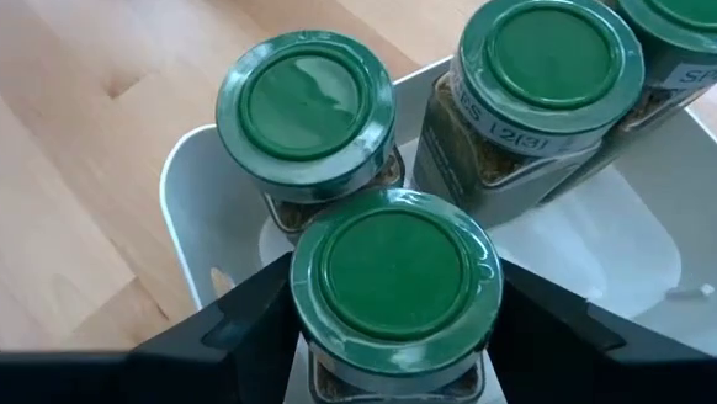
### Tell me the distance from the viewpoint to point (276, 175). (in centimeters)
9.2

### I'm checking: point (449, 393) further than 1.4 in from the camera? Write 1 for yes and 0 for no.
1

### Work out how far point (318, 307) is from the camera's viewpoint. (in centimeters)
7.7

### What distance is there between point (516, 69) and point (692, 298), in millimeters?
157

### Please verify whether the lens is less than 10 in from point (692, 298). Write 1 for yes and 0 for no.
1

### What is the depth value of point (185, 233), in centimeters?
13.2

